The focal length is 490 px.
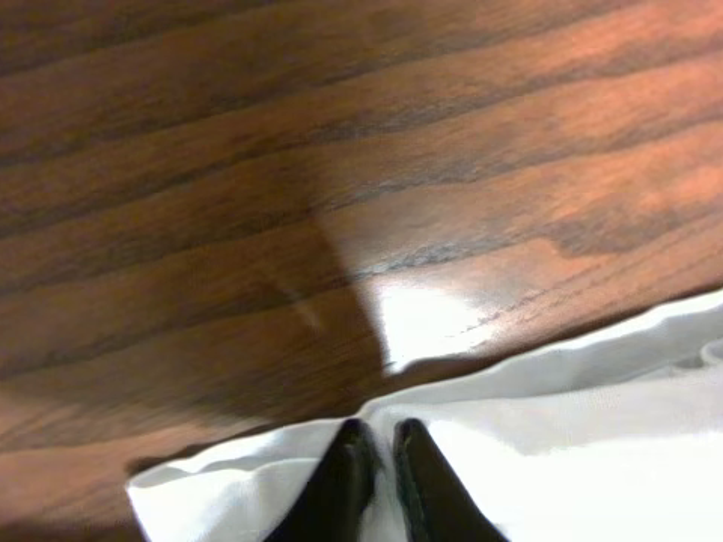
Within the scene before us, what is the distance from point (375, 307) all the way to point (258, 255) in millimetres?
25

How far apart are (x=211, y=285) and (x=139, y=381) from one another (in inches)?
0.94

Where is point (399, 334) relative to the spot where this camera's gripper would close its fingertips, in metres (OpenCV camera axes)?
(0.005, -0.021, 0.004)

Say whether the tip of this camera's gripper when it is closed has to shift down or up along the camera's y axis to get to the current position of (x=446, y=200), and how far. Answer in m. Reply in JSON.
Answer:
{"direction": "up", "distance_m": 0.047}

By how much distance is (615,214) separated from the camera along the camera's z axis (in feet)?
0.324

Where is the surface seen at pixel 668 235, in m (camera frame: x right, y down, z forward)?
(0.067, -0.008, 0.103)

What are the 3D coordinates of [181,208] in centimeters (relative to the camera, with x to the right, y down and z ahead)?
(-3.0, -1.1, 8.4)

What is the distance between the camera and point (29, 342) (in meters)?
0.088

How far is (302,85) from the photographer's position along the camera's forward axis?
8.1 cm

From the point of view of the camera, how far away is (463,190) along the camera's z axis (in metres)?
0.092

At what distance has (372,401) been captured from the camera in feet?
0.339

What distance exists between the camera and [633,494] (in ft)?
0.357

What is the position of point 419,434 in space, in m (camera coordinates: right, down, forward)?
(0.010, 0.028, 0.083)

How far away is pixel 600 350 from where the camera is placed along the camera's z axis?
107 mm

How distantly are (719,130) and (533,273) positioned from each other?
0.157 feet

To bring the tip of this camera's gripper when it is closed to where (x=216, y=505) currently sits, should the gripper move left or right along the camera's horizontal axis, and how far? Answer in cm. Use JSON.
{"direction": "left", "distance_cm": 3.3}

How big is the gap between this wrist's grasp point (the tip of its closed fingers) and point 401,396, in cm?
1.2

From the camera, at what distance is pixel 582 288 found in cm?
10.3

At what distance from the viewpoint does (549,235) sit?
9.8 cm

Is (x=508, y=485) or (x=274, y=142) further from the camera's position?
(x=508, y=485)

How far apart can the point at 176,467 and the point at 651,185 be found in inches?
4.45

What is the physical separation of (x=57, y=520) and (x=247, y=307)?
6.0cm

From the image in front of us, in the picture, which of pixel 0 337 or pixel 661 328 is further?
pixel 661 328

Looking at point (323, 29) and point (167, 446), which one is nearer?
point (323, 29)
